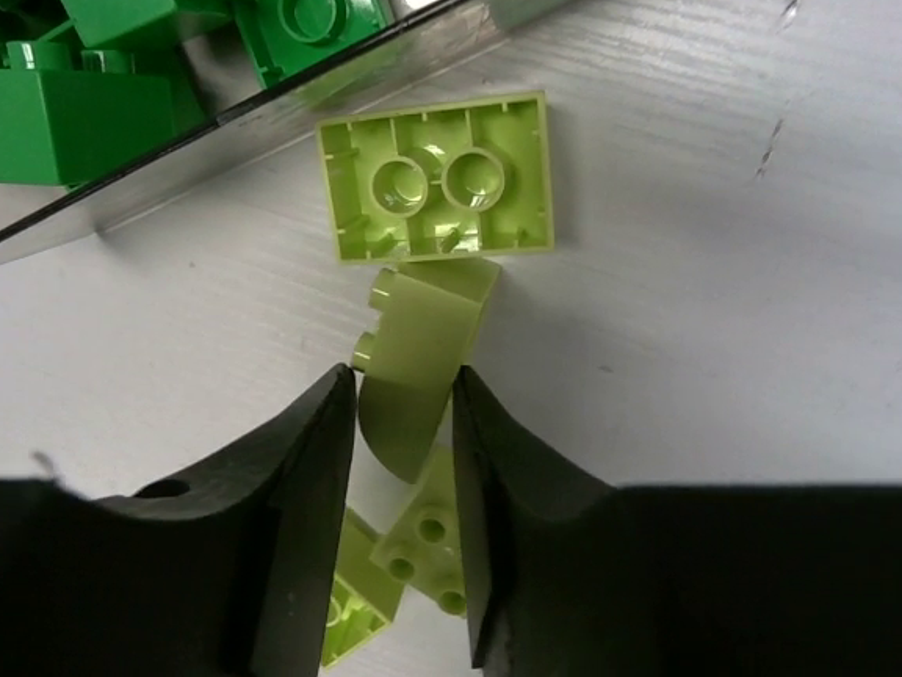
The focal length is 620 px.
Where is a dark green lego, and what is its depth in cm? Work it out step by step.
Location: (24, 115)
Opposite edges: (61, 44), (61, 184)
Size in pixels = 184 − 44 = 140 px
Physical size ≈ 2.5 cm
Distance = focal length × physical size ÷ size in pixels = 620 × 2.5 ÷ 140 = 11.1 cm
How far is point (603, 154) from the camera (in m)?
0.14
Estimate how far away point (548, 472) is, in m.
0.08
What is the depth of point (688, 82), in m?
0.13
